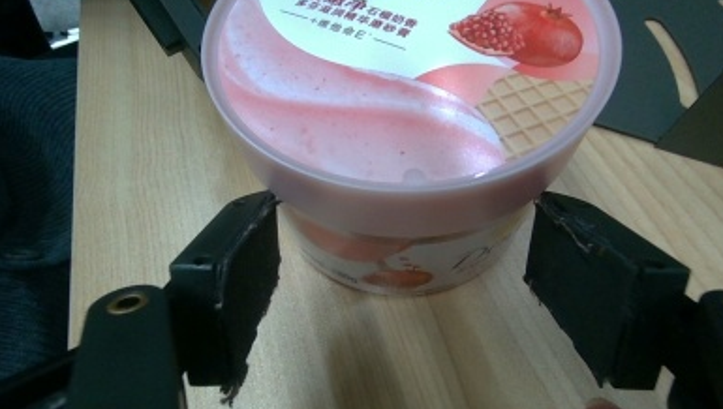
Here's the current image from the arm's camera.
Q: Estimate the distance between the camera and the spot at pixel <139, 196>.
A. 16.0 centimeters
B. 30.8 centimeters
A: A
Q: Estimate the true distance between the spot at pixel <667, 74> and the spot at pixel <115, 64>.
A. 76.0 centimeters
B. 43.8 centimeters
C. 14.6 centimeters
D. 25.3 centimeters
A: D
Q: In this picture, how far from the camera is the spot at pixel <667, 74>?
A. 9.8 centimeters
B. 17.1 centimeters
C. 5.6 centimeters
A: B
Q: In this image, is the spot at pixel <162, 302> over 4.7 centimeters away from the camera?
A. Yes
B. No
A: A
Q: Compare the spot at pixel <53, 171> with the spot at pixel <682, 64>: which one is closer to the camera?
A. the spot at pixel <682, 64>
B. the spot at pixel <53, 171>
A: A
